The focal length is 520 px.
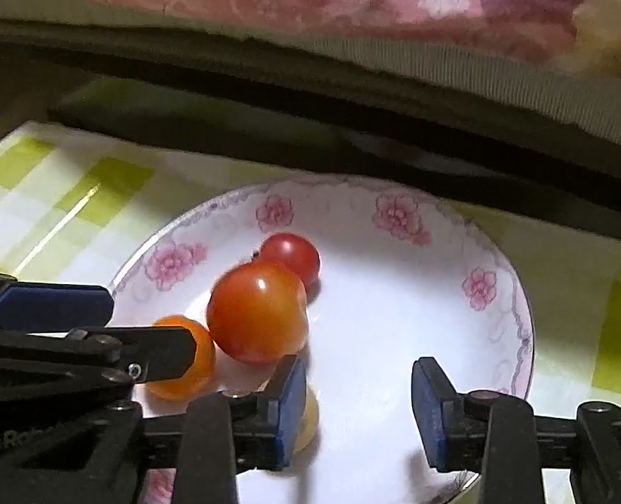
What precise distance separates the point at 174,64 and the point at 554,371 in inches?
10.87

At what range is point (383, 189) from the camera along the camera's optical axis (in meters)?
0.25

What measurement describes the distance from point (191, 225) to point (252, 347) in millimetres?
82

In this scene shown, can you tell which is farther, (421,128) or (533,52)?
(421,128)

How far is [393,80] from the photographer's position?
246mm

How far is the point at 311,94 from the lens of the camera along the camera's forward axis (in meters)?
0.27

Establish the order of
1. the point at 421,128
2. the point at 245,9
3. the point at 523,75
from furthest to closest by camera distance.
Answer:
the point at 421,128 → the point at 245,9 → the point at 523,75

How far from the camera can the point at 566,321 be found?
0.22m

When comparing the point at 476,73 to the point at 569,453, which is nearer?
the point at 569,453

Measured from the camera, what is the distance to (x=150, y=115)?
0.34m

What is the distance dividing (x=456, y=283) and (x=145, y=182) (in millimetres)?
211

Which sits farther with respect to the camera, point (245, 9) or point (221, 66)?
point (221, 66)

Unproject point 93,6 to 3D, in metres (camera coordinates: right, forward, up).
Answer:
(-0.156, 0.319, 0.171)

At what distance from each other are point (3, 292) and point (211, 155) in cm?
19.2

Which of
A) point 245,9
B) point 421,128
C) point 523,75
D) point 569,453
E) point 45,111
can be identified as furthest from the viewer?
point 45,111

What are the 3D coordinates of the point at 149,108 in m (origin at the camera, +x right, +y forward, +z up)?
(-0.112, 0.340, 0.097)

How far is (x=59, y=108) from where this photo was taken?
1.328ft

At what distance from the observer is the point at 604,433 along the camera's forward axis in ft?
0.25

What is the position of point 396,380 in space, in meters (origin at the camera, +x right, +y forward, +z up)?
(0.034, 0.206, -0.052)

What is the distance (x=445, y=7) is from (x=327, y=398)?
0.16 m

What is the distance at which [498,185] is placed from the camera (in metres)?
0.24

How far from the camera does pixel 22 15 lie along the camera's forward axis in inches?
15.17

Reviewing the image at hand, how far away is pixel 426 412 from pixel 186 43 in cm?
27.3
